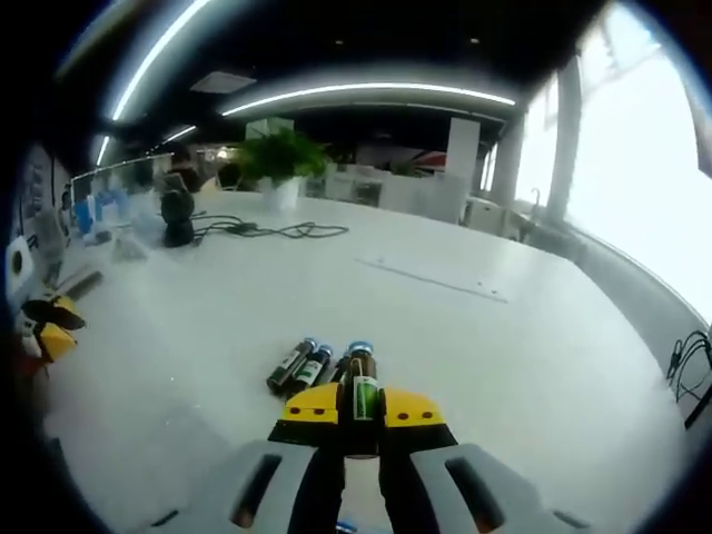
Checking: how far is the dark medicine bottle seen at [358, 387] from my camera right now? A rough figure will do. I'd estimate 104 mm.
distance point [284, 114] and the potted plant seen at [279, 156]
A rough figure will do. Best guess: 5612 mm.
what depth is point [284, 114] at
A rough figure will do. Maybe 4601 mm.
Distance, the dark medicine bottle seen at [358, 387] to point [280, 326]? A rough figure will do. Roughly 190 mm.
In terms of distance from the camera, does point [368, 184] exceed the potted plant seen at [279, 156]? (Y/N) Y
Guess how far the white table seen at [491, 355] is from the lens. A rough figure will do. It's about 252 mm away.
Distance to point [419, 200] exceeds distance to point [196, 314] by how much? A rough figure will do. Close to 1194 mm.
